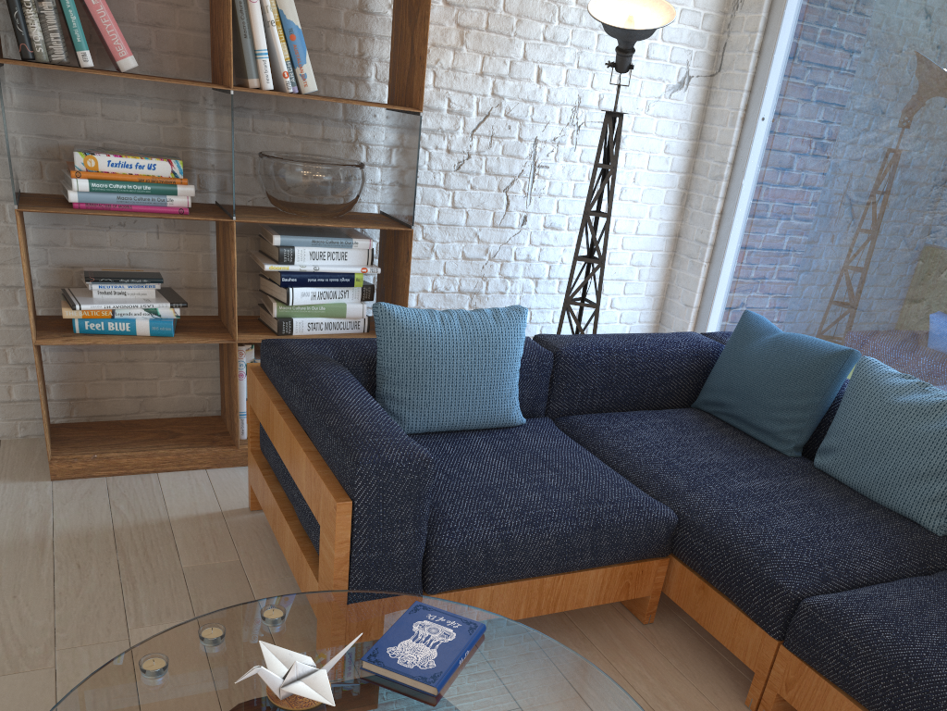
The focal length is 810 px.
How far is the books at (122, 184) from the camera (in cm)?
273.7
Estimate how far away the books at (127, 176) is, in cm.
273.9
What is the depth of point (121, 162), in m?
2.695
